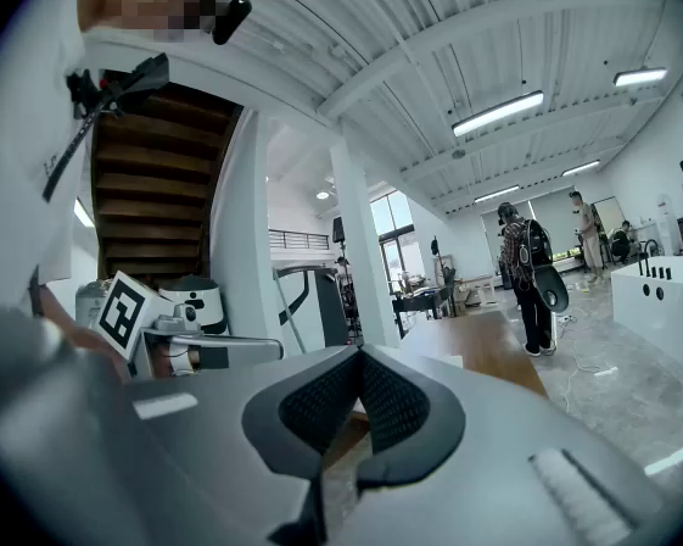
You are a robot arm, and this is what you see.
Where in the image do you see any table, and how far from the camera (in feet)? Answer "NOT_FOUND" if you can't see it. column 485, row 339, 2.2ft
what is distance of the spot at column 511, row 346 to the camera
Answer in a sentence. From where the picture was taken, the spot at column 511, row 346 is about 1.7ft away.
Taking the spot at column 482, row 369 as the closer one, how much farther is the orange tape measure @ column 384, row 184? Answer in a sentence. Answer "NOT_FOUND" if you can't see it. NOT_FOUND
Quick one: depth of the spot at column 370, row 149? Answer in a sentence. Along the camera's viewing axis, the spot at column 370, row 149 is 6.9ft out.
